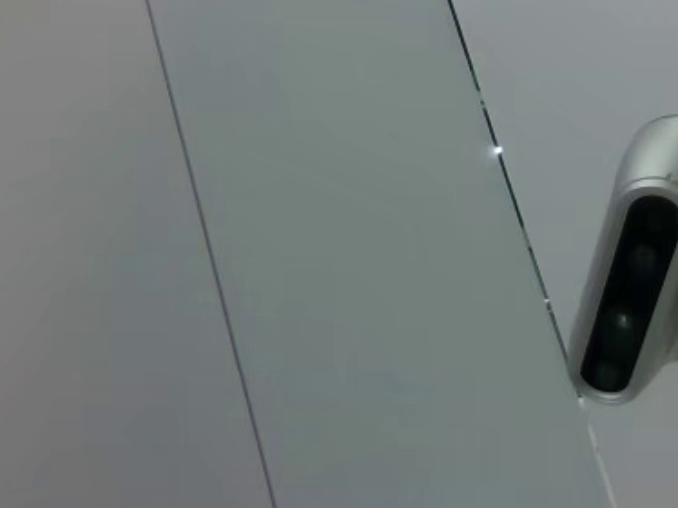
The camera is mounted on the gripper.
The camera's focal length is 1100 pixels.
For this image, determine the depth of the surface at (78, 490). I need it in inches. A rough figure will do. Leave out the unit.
21

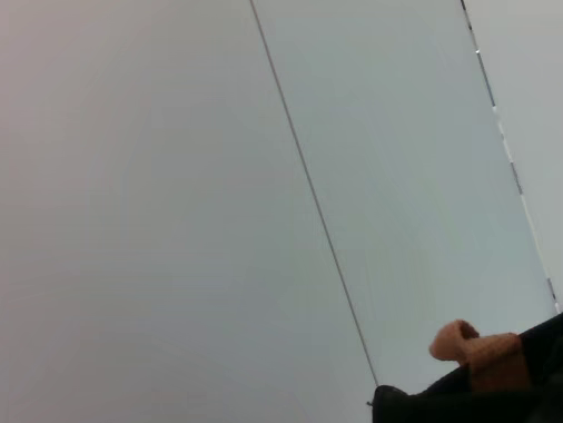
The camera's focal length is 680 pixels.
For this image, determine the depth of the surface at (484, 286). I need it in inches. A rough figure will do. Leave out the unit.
32

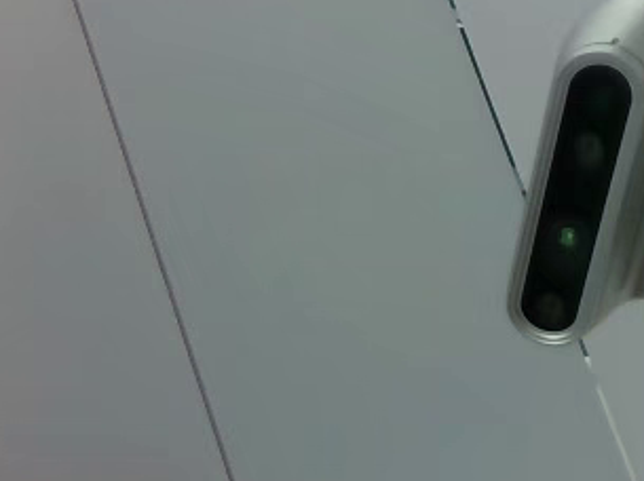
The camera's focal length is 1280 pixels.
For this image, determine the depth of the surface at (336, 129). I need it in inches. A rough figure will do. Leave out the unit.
30

